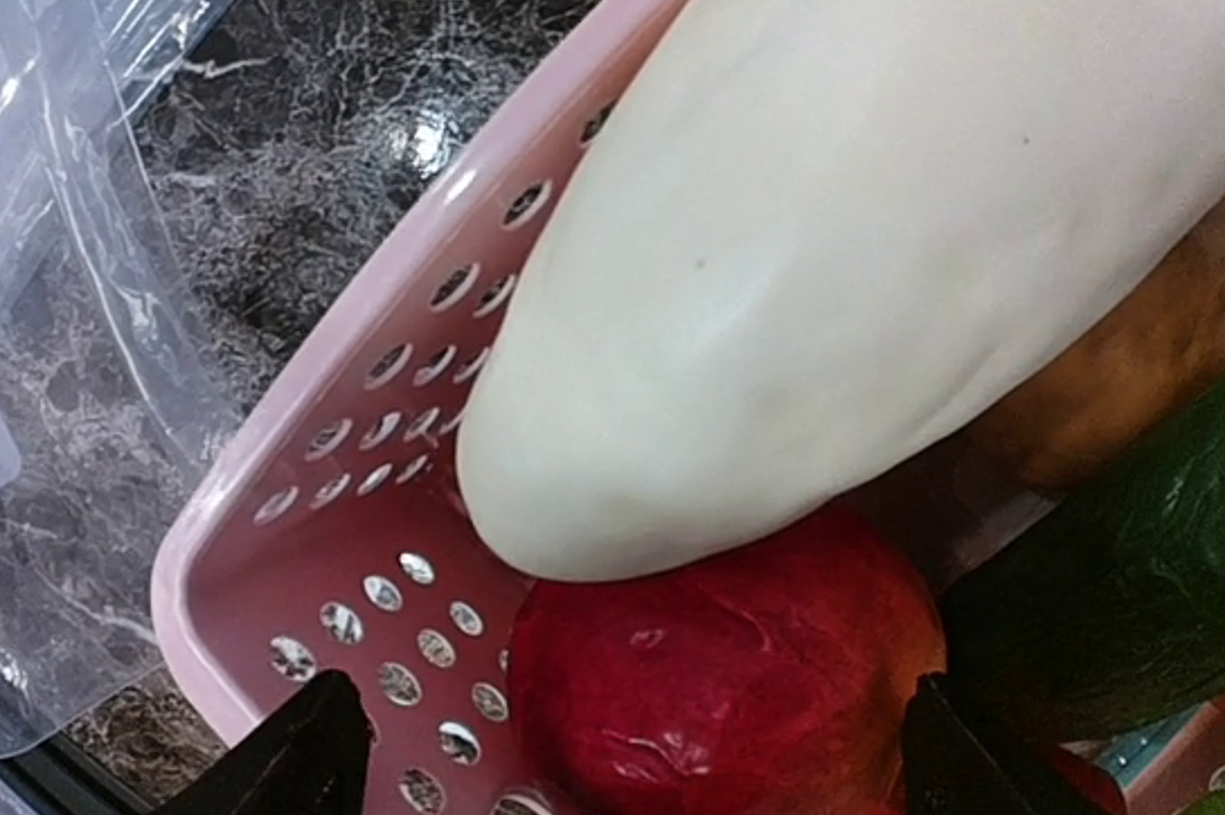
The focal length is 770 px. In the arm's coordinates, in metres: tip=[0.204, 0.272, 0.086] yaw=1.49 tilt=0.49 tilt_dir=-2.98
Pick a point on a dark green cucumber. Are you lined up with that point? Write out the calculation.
Dark green cucumber: pixel (1217, 552)
Spot straight below the gripper: (635, 722)
Gap right in the picture ≈ 0.076 m
Gap up in the picture ≈ 0.022 m
Picture right, in the arm's axes = (cos(yaw), sin(yaw)) = (cos(1.49), sin(1.49)) = (0.081, 0.997)
Picture up, in the arm's axes = (-sin(yaw), cos(yaw)) = (-0.997, 0.081)
Move = gap right × picture right + gap up × picture up = 0.076 × (0.081, 0.997) + 0.022 × (-0.997, 0.081) = (-0.016, 0.078) m
New position = tip + move = (0.204, 0.272) + (-0.016, 0.078) = (0.188, 0.350) m
Length of the move = √((-0.016)² + 0.078²) = 0.080 m
Lined up (within 0.02 m)? 0.080 ≥ 0.02, so no
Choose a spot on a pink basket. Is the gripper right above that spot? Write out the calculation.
Pink basket: pixel (325, 548)
Spot straight below the gripper: (635, 722)
Gap right in the picture ≈ -0.058 m
Gap up in the picture ≈ 0.014 m
Picture right, in the arm's axes = (cos(yaw), sin(yaw)) = (cos(1.49), sin(1.49)) = (0.081, 0.997)
Picture up, in the arm's axes = (-sin(yaw), cos(yaw)) = (-0.997, 0.081)
Move = gap right × picture right + gap up × picture up = -0.058 × (0.081, 0.997) + 0.014 × (-0.997, 0.081) = (-0.019, -0.057) m
New position = tip + move = (0.204, 0.272) + (-0.019, -0.057) = (0.185, 0.215) m
Length of the move = √((-0.019)² + (-0.057)²) = 0.060 m
Lined up (within 0.02 m)? 0.060 ≥ 0.02, so no
